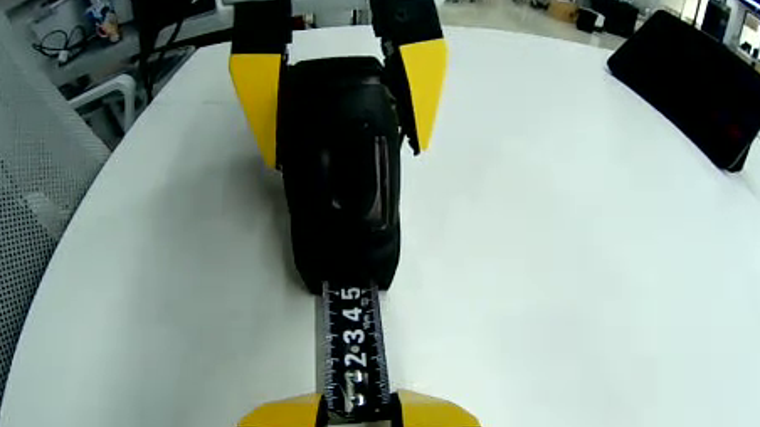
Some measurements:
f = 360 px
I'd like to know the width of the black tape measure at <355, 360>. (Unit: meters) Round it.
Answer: The breadth of the black tape measure at <355, 360> is about 0.02 m.
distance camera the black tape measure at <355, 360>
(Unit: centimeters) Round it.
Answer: The black tape measure at <355, 360> has a depth from the camera of 13 cm.
